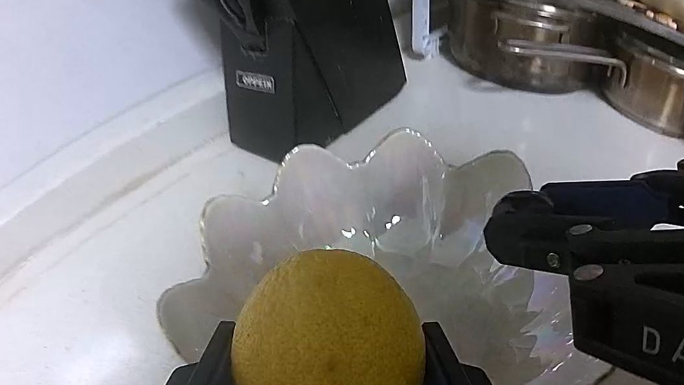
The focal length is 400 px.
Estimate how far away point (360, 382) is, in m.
0.086
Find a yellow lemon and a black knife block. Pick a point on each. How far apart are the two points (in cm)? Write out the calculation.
Yellow lemon: at (327, 345), depth ≈ 8.9 cm
Black knife block: at (327, 67), depth ≈ 28.6 cm
Offset across the image ≈ 14.8 cm
Depth offset = 28.6 − 8.9 = 19.7 cm
Total distance = √(offset across the image² + depth offset²) = √(14.8² + 19.7²) = 24.6 cm
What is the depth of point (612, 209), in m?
0.118
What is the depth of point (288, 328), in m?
0.092
